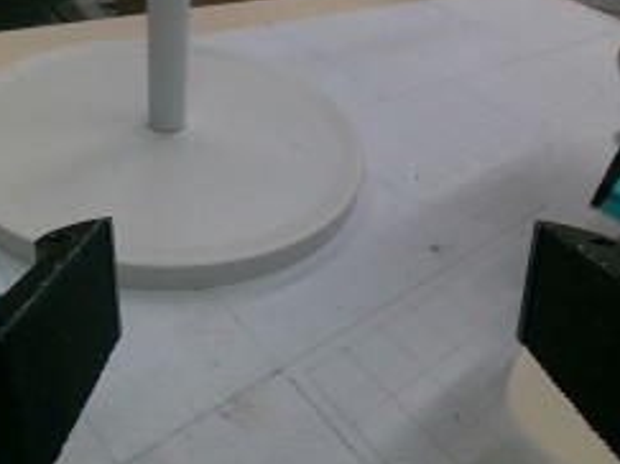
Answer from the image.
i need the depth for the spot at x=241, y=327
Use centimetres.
20.7

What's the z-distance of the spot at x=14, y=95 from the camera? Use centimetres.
27.4

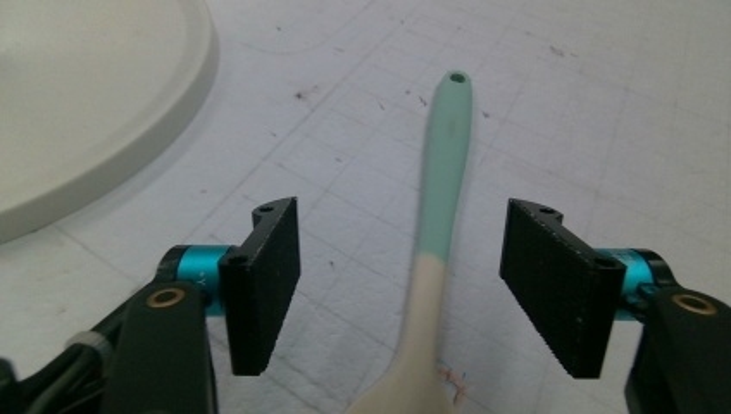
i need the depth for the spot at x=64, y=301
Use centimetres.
11.9

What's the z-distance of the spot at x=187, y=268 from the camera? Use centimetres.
7.5

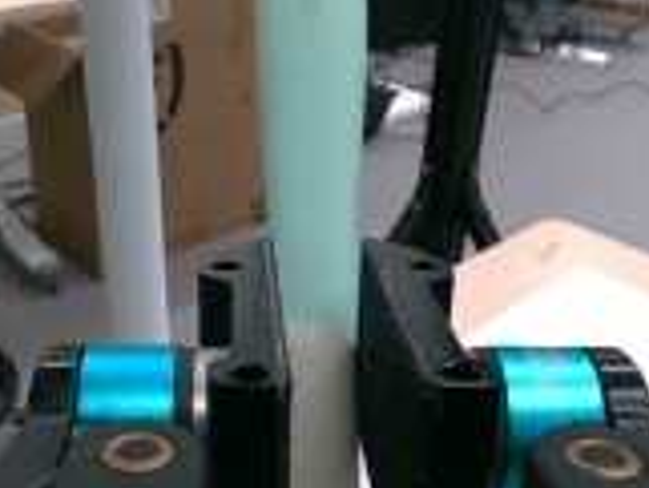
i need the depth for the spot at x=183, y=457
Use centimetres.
6.8

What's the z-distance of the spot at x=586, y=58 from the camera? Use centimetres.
371.8

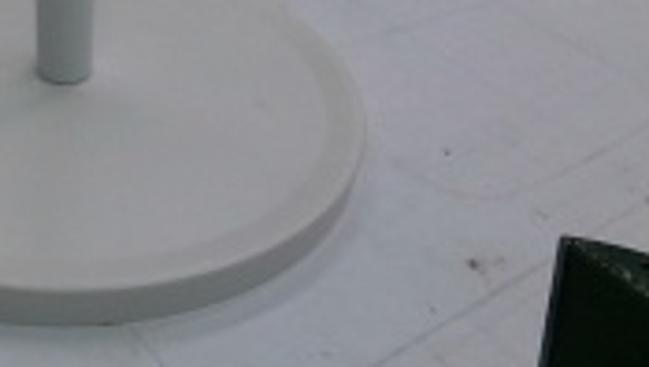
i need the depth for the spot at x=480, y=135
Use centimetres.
31.7

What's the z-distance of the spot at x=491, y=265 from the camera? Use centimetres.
25.9

